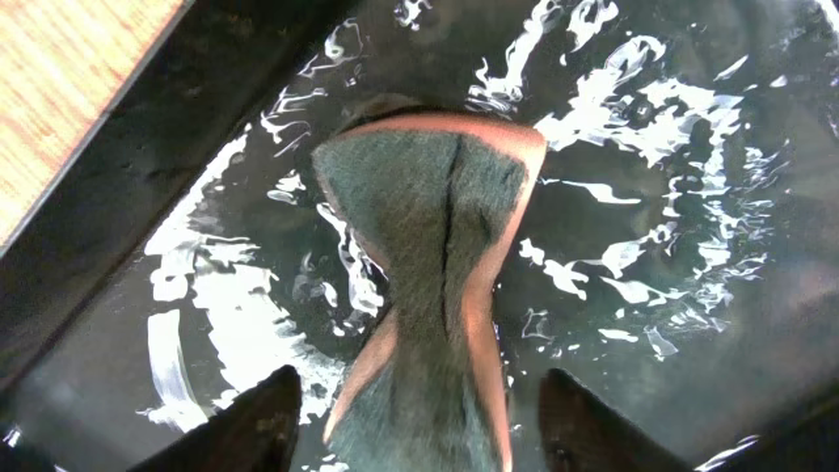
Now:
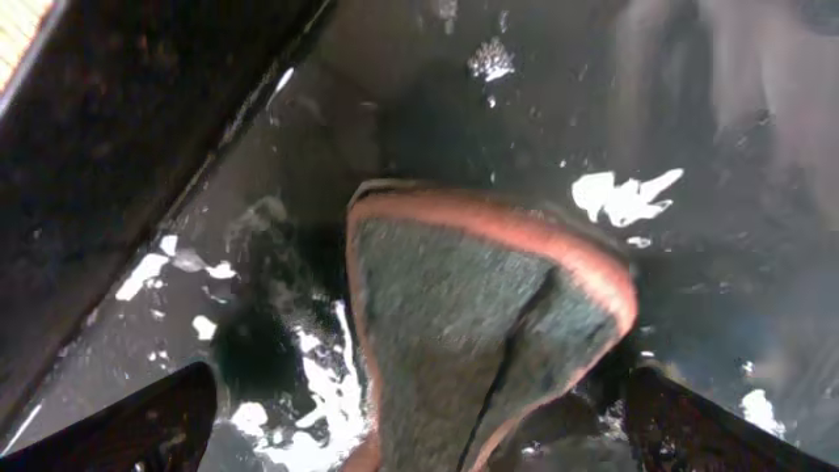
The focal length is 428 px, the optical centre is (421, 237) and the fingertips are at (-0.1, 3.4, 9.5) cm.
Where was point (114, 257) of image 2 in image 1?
[181, 177]
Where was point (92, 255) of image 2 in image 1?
[163, 177]
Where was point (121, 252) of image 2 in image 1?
[188, 172]
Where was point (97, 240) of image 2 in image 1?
[170, 165]
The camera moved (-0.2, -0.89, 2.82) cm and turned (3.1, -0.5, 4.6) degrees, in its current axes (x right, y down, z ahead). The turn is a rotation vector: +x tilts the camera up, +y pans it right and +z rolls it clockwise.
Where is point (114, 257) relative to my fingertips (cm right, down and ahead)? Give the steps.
In image 1: (181, 177)
Lens distortion: small
Corrected for the turn = (181, 177) rotated by (-3.1, 0.5, -4.6) degrees = (184, 220)
Disparity in x = 184 - 114 = 70 px
Pixels from centre = 184 - 421 = -237 px
Depth = (focal length * move right - pixels from centre * move ahead) / disparity = (428 * (-0.2) - (-237) * 2.82) / 70 = (-85.6 - (-668.34)) / 70 = 582.74 / 70 = 8.3 cm
Right of the camera = (x - centre x) * depth / focal length = (114 - 421) * 8.3 / 428 = -6.0 cm
Down from the camera = (y - centre y) * depth / focal length = (257 - 237) * 8.3 / 428 = 0.4 cm
Offset = (right, down, depth) - fingertips = (-6.0, 0.4, 8.3) - (-0.1, 3.4, 9.5) = (-5.9, -3.0, -1.2) cm
Would the fingertips close on that exact spot? no
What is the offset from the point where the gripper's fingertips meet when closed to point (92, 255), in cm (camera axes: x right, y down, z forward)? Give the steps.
In image 1: (163, 177)
Lens distortion: small
Corrected for the turn = (163, 177) rotated by (-3.1, 0.5, -4.6) degrees = (166, 221)
Disparity in x = 166 - 92 = 74 px
Pixels from centre = 166 - 421 = -255 px
Depth = (focal length * move right - pixels from centre * move ahead) / disparity = (428 * (-0.2) - (-255) * 2.82) / 74 = (-85.6 - (-719.1)) / 74 = 633.5 / 74 = 8.6 cm
Right of the camera = (x - centre x) * depth / focal length = (92 - 421) * 8.6 / 428 = -6.6 cm
Down from the camera = (y - centre y) * depth / focal length = (255 - 237) * 8.6 / 428 = 0.4 cm
Offset = (right, down, depth) - fingertips = (-6.6, 0.4, 8.6) - (-0.1, 3.4, 9.5) = (-6.5, -3.0, -0.9) cm
Would the fingertips close on that exact spot? no
